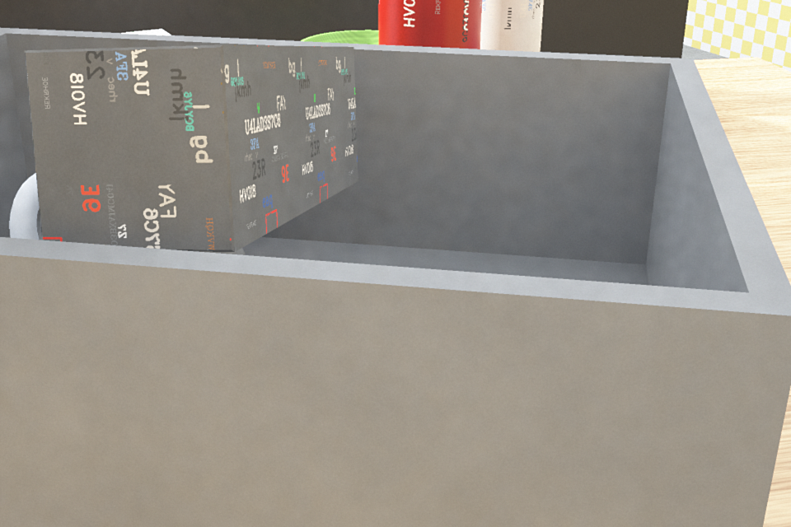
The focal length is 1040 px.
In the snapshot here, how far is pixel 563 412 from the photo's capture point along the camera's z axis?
12.26 inches

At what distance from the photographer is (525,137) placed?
575 mm

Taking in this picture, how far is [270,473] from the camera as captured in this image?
0.34m

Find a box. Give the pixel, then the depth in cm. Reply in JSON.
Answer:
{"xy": [188, 141], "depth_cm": 34.0}

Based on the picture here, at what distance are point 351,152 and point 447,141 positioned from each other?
0.278ft

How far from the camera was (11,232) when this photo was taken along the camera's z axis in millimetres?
397

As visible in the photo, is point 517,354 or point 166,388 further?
point 166,388

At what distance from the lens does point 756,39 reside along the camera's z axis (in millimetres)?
4123

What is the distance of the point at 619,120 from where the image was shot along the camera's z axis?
22.15 inches

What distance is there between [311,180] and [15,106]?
0.26m

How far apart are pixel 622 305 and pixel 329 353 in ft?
0.29

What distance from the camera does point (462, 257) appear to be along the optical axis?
1.975ft

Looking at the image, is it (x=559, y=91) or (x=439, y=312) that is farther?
(x=559, y=91)

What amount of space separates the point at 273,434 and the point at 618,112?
1.020 ft

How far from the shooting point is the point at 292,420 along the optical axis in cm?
32.8

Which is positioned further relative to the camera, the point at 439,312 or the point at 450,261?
the point at 450,261

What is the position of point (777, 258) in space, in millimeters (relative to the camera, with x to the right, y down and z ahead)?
(119, -1, 321)

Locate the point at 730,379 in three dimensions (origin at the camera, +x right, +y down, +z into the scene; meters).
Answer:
(0.096, 0.033, 0.298)
